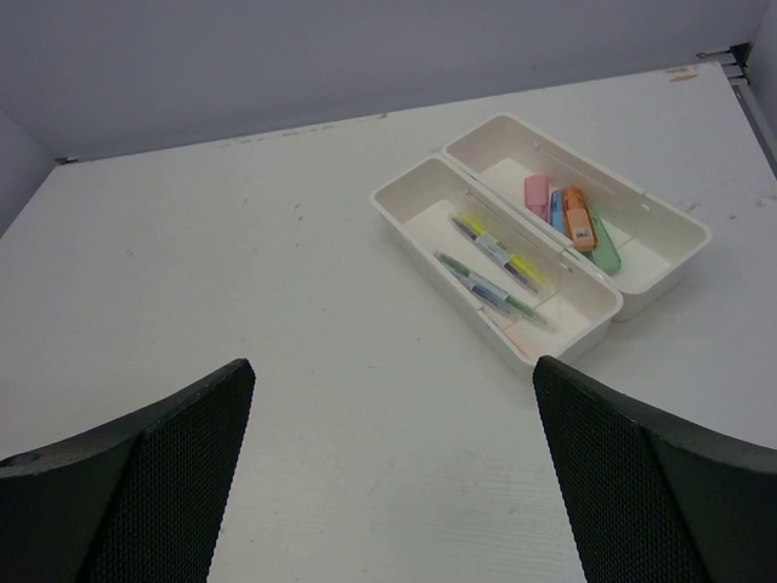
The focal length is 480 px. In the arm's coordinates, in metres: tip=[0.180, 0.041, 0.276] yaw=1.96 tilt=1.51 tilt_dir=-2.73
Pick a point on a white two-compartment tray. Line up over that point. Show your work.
White two-compartment tray: at (657, 237)
Spot straight below the gripper: (493, 525)
Error right in the image: about 0.181 m
Error up in the image: about 0.236 m
Image right, in the arm's axes = (cos(yaw), sin(yaw)) = (cos(1.96), sin(1.96)) = (-0.379, 0.925)
Image up, in the arm's axes = (-sin(yaw), cos(yaw)) = (-0.925, -0.379)
Move = error right * image right + error up * image up = 0.181 * (-0.379, 0.925) + 0.236 * (-0.925, -0.379) = (-0.287, 0.078) m
New position = tip + move = (0.180, 0.041) + (-0.287, 0.078) = (-0.107, 0.119) m
Length of the move = sqrt((-0.287)^2 + 0.078^2) = 0.297 m
Lined up before the move (within 0.02 m)? 0.297 >= 0.02, so no
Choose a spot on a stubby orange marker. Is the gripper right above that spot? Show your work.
Stubby orange marker: at (580, 233)
Spot straight below the gripper: (493, 525)
Error right in the image: about 0.114 m
Error up in the image: about 0.248 m
Image right, in the arm's axes = (cos(yaw), sin(yaw)) = (cos(1.96), sin(1.96)) = (-0.379, 0.925)
Image up, in the arm's axes = (-sin(yaw), cos(yaw)) = (-0.925, -0.379)
Move = error right * image right + error up * image up = 0.114 * (-0.379, 0.925) + 0.248 * (-0.925, -0.379) = (-0.273, 0.011) m
New position = tip + move = (0.180, 0.041) + (-0.273, 0.011) = (-0.093, 0.052) m
Length of the move = sqrt((-0.273)^2 + 0.011^2) = 0.273 m
Lined up (within 0.02 m)? 0.273 >= 0.02, so no
